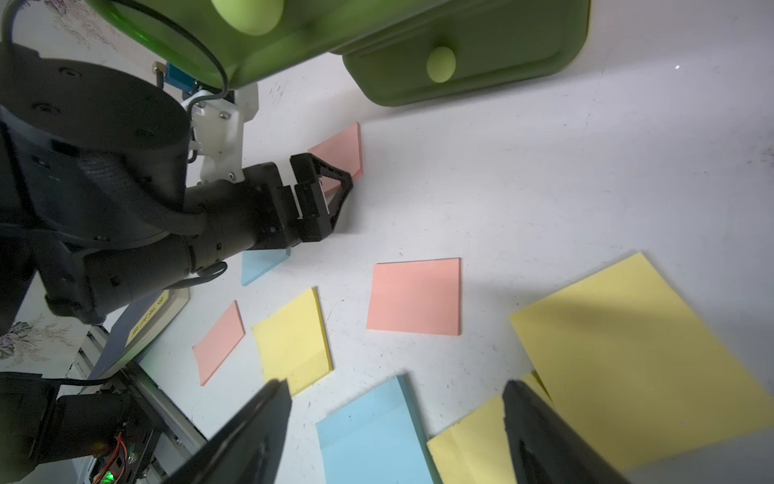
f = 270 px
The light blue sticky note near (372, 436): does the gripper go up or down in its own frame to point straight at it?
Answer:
down
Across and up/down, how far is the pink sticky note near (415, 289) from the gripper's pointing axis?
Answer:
1.9 cm to the right / 4.0 cm down
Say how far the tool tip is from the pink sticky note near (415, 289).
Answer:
approx 12.0 cm
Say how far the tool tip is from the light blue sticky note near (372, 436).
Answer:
approx 11.4 cm
